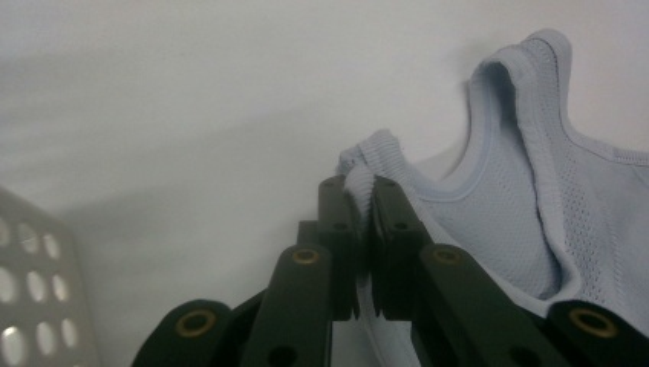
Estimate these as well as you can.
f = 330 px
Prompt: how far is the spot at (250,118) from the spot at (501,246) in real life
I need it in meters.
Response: 0.160m.

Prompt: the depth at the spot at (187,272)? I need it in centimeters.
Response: 14.5cm.

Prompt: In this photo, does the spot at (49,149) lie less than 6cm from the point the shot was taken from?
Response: No.

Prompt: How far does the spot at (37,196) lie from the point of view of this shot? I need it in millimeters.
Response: 137mm.

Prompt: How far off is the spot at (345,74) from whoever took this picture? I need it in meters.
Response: 0.197m.

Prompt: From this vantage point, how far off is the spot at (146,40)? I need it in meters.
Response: 0.169m.

